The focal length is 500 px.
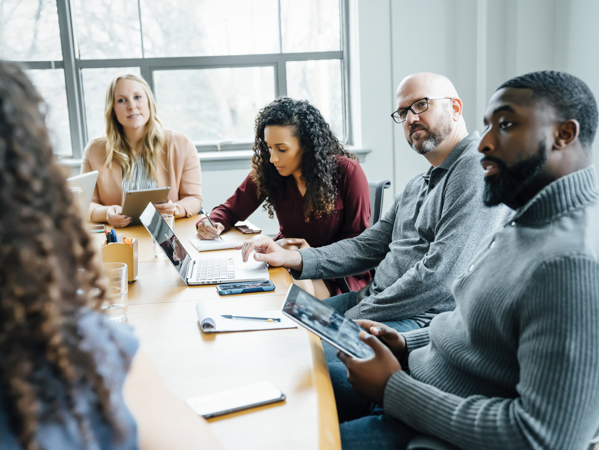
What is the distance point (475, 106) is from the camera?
3.54 m

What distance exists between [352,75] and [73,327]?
3.53 m

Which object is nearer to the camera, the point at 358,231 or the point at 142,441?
the point at 142,441

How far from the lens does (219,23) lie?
3585mm

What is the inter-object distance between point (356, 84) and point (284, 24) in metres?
0.68

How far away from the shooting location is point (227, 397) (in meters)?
0.81

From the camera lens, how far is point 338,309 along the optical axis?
1713mm

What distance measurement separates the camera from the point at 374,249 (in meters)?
1.79

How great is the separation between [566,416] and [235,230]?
5.66 ft

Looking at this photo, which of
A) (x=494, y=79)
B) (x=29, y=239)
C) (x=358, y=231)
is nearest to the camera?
(x=29, y=239)

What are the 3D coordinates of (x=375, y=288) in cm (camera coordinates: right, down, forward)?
(25, 21, 164)

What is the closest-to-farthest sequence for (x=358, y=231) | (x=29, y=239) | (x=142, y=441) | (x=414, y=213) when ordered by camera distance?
(x=29, y=239)
(x=142, y=441)
(x=414, y=213)
(x=358, y=231)

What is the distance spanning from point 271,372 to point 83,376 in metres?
0.48

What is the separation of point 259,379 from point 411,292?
0.65 m

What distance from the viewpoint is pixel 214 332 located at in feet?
3.58

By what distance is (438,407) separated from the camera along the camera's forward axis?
832 millimetres

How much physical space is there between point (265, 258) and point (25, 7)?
3065mm

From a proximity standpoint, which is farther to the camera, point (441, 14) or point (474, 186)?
point (441, 14)

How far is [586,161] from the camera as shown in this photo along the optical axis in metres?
0.87

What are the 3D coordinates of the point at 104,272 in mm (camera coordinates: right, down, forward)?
(-230, 56, 587)

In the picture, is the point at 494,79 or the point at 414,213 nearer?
the point at 414,213

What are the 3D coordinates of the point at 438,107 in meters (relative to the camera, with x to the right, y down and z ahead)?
(0.45, -0.38, 1.63)

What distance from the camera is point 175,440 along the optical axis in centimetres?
59
